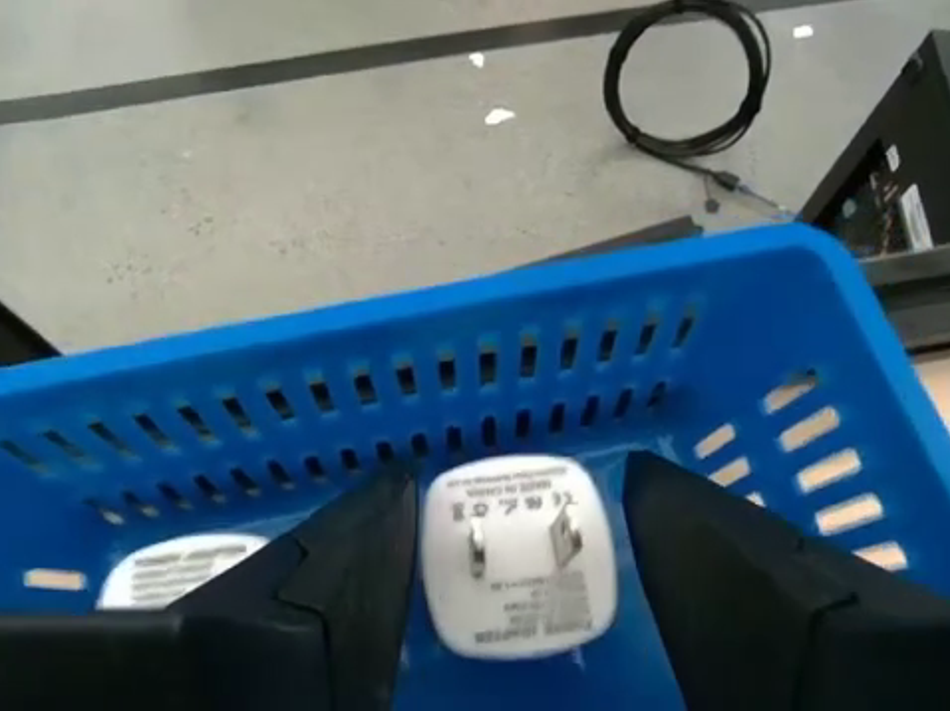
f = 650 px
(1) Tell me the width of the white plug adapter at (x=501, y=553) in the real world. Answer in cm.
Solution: Roughly 3.0 centimeters
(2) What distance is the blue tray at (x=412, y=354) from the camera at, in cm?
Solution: Roughly 10.1 centimeters
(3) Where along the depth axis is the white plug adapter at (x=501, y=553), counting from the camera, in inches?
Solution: Roughly 3.9 inches
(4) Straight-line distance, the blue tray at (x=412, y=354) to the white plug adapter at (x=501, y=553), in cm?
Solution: Roughly 3.4 centimeters
